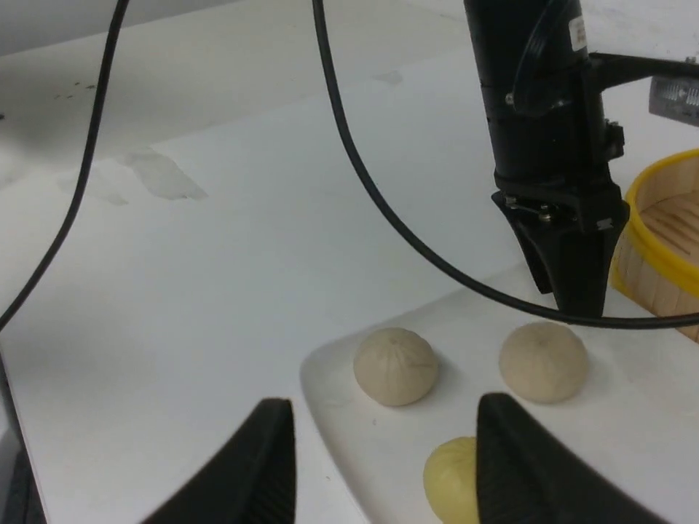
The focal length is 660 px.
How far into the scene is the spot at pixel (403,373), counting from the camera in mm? From the lens, the spot at pixel (403,373) is about 407 millimetres away.
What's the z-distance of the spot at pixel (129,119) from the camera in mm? Relative to the camera, the spot at pixel (129,119) sits at a depth of 904 millimetres.
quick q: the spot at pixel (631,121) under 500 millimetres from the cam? No
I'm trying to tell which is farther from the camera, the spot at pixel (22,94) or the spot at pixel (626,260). Of the pair the spot at pixel (22,94) and the spot at pixel (626,260), the one farther out is the spot at pixel (22,94).
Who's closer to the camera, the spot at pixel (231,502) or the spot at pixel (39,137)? Of the two, the spot at pixel (231,502) and the spot at pixel (39,137), the one nearest the camera is the spot at pixel (231,502).
